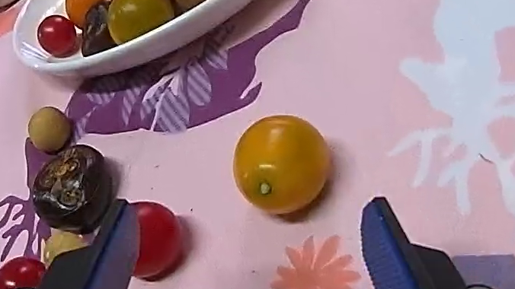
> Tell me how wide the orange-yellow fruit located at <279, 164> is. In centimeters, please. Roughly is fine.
4 centimeters
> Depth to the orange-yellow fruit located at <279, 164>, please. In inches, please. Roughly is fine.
7 inches
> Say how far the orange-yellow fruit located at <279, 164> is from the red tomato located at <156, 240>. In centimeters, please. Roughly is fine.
6 centimeters
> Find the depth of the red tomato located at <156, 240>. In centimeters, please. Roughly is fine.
18 centimeters
